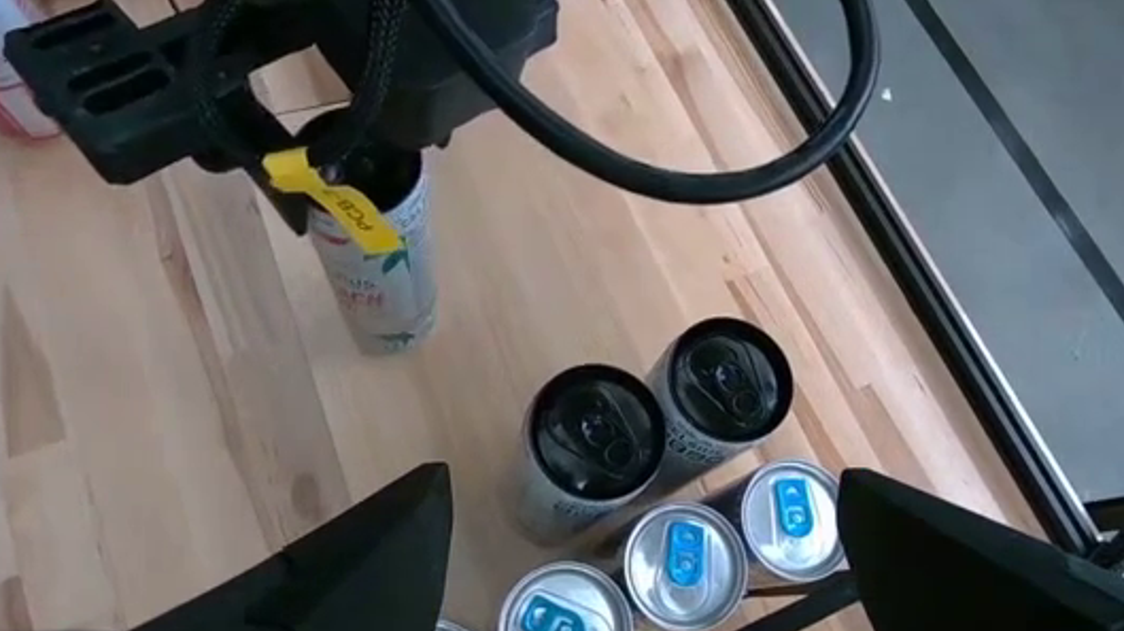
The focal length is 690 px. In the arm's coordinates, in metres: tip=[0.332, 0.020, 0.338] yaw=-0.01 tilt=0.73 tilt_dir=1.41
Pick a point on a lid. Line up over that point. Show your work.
Lid: pixel (685, 566)
Going straight down, the gripper lands at: (564, 574)
Error right in the image ~ 0.048 m
Error up in the image ~ 0.003 m
Image right, in the arm's axes = (cos(yaw), sin(yaw)) = (cos(-0.01), sin(-0.01)) = (1.000, -0.010)
Image up, in the arm's axes = (-sin(yaw), cos(yaw)) = (0.010, 1.000)
Move = error right * image right + error up * image up = 0.048 * (1.000, -0.010) + 0.003 * (0.010, 1.000) = (0.048, 0.003) m
Target = tip + move = (0.332, 0.020) + (0.048, 0.003) = (0.380, 0.023) m
Length of the move = sqrt(0.048**2 + 0.003**2) = 0.048 m
Lined up before moving (within 0.02 m)? 0.048 >= 0.02, so no
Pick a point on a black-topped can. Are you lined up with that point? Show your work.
Black-topped can: pixel (719, 377)
Going straight down, the gripper lands at: (564, 574)
Error right in the image ~ 0.061 m
Error up in the image ~ 0.079 m
Image right, in the arm's axes = (cos(yaw), sin(yaw)) = (cos(-0.01), sin(-0.01)) = (1.000, -0.010)
Image up, in the arm's axes = (-sin(yaw), cos(yaw)) = (0.010, 1.000)
Move = error right * image right + error up * image up = 0.061 * (1.000, -0.010) + 0.079 * (0.010, 1.000) = (0.062, 0.078) m
Target = tip + move = (0.332, 0.020) + (0.062, 0.078) = (0.394, 0.098) m
Length of the move = sqrt(0.062**2 + 0.078**2) = 0.100 m
Lined up (within 0.02 m)? 0.100 >= 0.02, so no
